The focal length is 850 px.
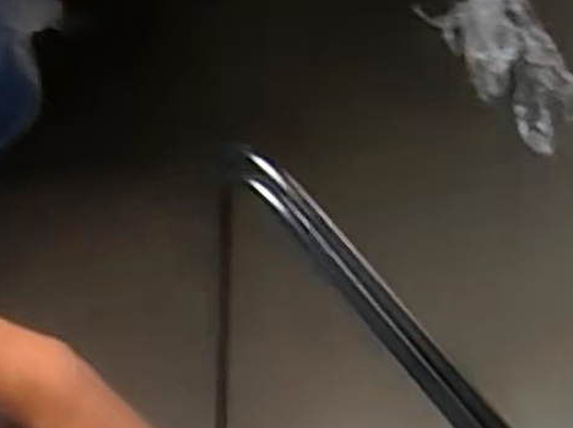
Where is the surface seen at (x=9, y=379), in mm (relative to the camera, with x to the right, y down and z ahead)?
(-116, 69, 344)

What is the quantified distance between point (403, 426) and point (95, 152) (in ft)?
2.594

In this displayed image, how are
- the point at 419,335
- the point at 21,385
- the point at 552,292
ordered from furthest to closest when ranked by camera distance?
1. the point at 552,292
2. the point at 419,335
3. the point at 21,385

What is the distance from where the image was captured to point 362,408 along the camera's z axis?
1340 millimetres

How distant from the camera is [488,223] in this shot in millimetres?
1602

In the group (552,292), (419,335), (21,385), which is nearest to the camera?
(21,385)

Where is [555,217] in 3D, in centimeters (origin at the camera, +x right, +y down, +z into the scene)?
(46.8, 0.9, 156.0)

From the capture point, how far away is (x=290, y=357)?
1.420m

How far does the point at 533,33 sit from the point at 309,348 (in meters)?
0.723

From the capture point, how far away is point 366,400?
1.345 metres

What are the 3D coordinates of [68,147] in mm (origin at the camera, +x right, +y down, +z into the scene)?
(-429, -130, 1649)

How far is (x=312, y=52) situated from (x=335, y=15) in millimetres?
86

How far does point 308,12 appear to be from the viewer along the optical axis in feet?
5.566

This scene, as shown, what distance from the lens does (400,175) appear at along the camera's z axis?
5.385ft

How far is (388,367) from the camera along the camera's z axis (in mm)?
1362

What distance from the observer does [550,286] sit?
1.575 m

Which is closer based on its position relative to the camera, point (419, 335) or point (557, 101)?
point (419, 335)

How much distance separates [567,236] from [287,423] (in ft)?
1.978

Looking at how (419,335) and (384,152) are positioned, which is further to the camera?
(384,152)

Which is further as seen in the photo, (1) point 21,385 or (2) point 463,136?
(2) point 463,136

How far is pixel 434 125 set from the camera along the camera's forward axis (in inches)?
63.78

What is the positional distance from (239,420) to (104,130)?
25.36 inches

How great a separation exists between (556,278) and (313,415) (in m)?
0.526
